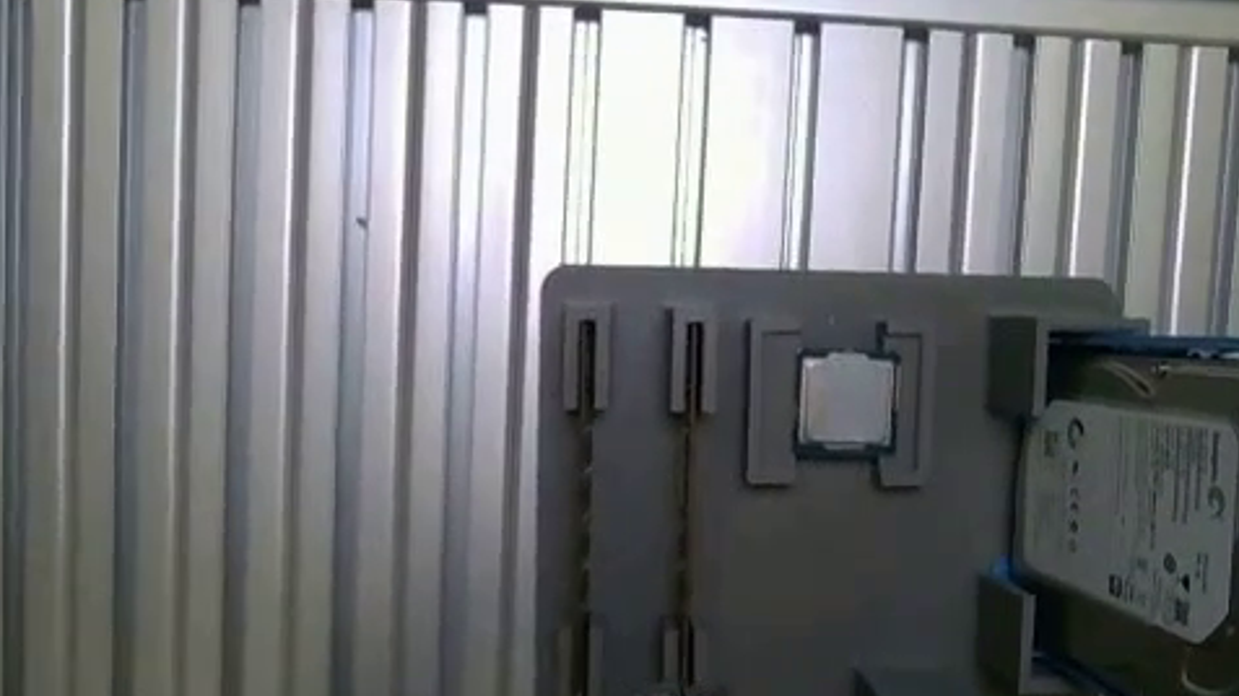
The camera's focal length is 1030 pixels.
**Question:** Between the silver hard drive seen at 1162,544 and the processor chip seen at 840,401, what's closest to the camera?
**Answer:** silver hard drive

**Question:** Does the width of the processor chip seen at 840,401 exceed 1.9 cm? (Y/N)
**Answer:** Y.

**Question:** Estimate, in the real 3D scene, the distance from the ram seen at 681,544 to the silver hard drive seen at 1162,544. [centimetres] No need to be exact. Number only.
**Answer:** 15

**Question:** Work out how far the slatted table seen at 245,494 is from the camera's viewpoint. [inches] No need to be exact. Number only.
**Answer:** 14

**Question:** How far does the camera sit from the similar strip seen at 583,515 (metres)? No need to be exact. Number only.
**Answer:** 0.37

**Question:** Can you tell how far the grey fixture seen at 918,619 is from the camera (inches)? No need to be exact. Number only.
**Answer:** 15

